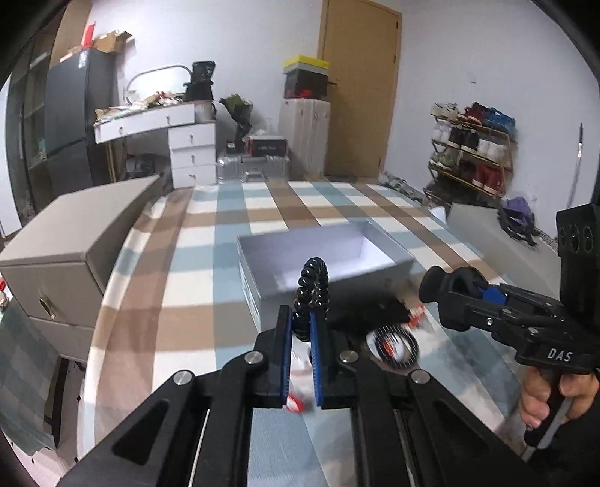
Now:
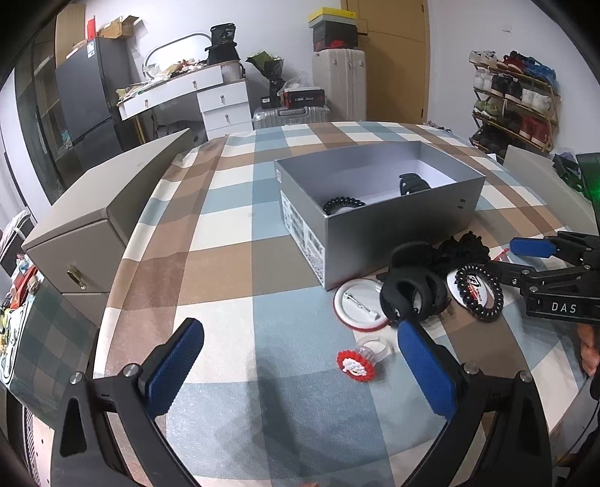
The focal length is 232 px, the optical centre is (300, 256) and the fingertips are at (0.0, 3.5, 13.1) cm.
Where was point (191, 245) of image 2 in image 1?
[163, 302]
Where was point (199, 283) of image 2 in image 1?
[171, 336]
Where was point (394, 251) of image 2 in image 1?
[325, 319]
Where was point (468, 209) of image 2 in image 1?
[396, 283]
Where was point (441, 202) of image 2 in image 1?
[370, 282]
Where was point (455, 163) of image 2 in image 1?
[391, 243]
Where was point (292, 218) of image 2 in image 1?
[246, 288]
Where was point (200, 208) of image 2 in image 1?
[169, 266]
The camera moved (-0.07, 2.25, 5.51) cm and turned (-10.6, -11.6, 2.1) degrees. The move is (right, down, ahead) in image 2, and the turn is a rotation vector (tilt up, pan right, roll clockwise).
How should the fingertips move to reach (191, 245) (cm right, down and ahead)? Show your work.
Match in image 1: (163, 302)
Lens distortion: too large to triangulate
Depth by eye ~ 21.0 cm
Right of the camera ~ -10.7 cm
Down from the camera ~ -1.0 cm
From the fingertips = (right, down, depth) - fingertips = (-10.7, -1.0, 21.0) - (0.0, 3.5, 13.1) = (-10.7, -4.5, 7.9) cm
If I closed now, would that point be between the fingertips? no
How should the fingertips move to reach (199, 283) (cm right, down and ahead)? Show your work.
Match in image 1: (171, 336)
Lens distortion: too large to triangulate
Depth by eye ~ 17.6 cm
Right of the camera ~ -8.3 cm
Down from the camera ~ 2.3 cm
From the fingertips = (right, down, depth) - fingertips = (-8.3, 2.3, 17.6) - (0.0, 3.5, 13.1) = (-8.3, -1.2, 4.5) cm
If I closed now, would that point be between the fingertips? no
